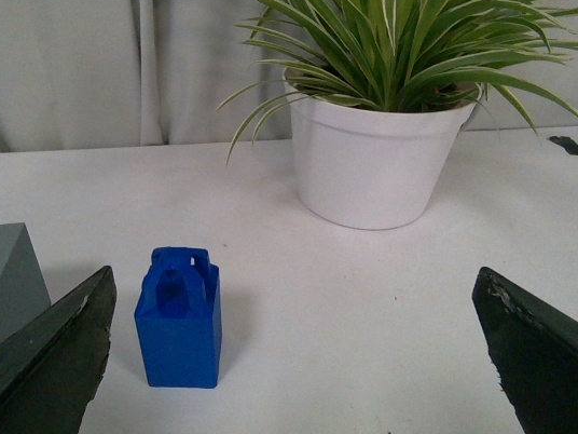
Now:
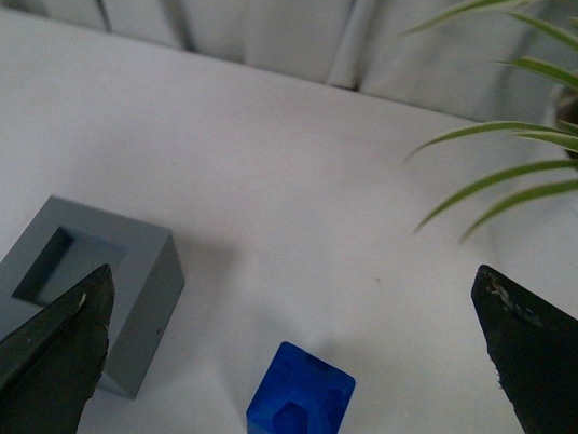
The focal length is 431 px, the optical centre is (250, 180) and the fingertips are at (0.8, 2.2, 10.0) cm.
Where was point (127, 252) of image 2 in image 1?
out of view
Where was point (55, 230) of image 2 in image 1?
out of view
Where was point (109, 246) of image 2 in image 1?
out of view
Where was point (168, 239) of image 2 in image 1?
[23, 232]
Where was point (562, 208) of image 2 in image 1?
[313, 127]
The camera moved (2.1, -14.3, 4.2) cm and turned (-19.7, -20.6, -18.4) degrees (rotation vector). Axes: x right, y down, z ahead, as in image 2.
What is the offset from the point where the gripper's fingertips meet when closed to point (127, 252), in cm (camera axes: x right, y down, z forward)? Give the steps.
Match in image 1: out of view, so can't triangulate
Depth by eye ≈ 26.6 cm
Right of the camera = (x − centre x) × depth / focal length = (127 − 250) × 26.6 / 431 = -7.6 cm
Down from the camera = (y − centre y) × depth / focal length = (252 − 180) × 26.6 / 431 = 4.4 cm
From the fingertips = (right, down, depth) − fingertips = (-7.6, 4.4, 26.6) − (0.8, 2.2, 10.0) = (-8.4, 2.2, 16.6) cm
Between the fingers? no
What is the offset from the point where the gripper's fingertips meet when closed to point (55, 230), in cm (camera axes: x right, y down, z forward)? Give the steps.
Match in image 1: out of view, so can't triangulate
Depth by eye ≈ 27.3 cm
Right of the camera ≈ -12.5 cm
Down from the camera ≈ 3.2 cm
From the fingertips = (right, down, depth) − fingertips = (-12.5, 3.2, 27.3) − (0.8, 2.2, 10.0) = (-13.3, 1.0, 17.3) cm
Between the fingers? no
